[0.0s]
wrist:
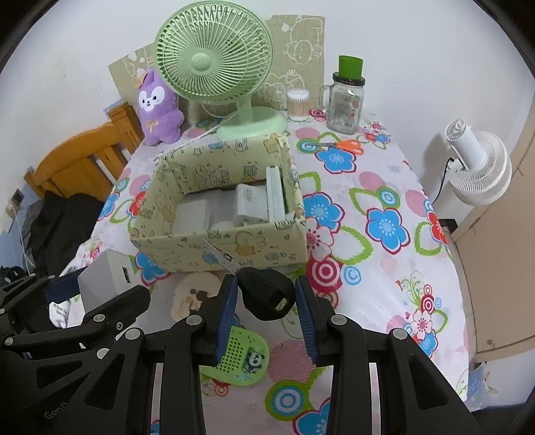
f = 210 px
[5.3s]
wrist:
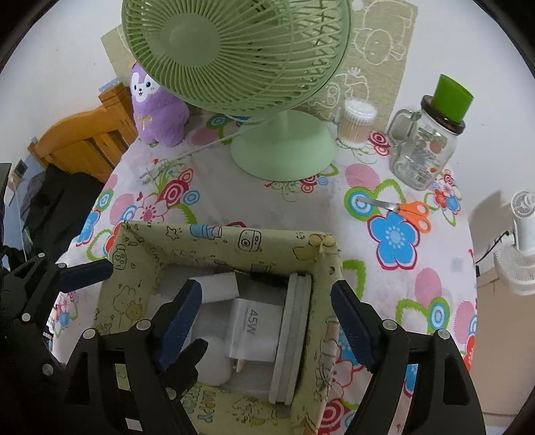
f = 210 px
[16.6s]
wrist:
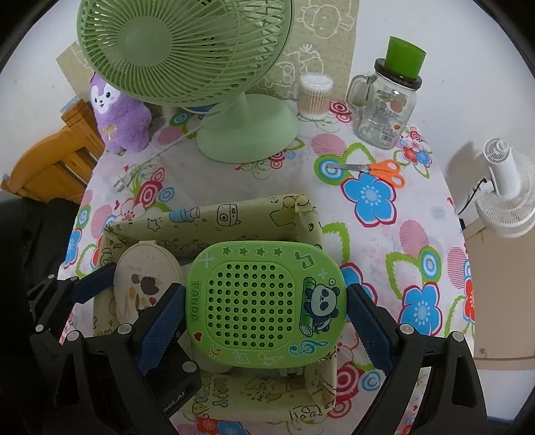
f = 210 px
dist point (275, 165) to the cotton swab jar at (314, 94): 0.138 m.
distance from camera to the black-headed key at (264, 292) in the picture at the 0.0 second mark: 0.116 m.
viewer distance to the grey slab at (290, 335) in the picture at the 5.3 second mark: 0.155 m.
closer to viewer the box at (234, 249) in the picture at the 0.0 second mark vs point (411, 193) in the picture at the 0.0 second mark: The box at (234, 249) in the picture at the 0.0 second mark.
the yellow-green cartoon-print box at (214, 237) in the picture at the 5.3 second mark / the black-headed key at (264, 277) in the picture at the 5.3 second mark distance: 0.078 m.
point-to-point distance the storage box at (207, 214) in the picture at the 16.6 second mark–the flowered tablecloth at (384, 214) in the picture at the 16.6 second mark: 0.221 m.
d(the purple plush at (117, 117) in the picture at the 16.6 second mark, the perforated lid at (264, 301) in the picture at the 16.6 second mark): 0.381 m.
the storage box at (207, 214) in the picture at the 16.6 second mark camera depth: 0.149 m.
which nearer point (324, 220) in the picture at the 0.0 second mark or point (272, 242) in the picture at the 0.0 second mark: Point (272, 242) in the picture at the 0.0 second mark.
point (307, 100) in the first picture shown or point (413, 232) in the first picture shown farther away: Point (307, 100) in the first picture shown.
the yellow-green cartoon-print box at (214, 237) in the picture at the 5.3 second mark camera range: 0.150 m.
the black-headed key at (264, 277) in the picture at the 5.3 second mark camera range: 0.205 m.
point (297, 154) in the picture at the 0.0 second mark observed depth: 0.390 m.
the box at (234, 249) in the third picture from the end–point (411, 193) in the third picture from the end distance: 0.335 m.
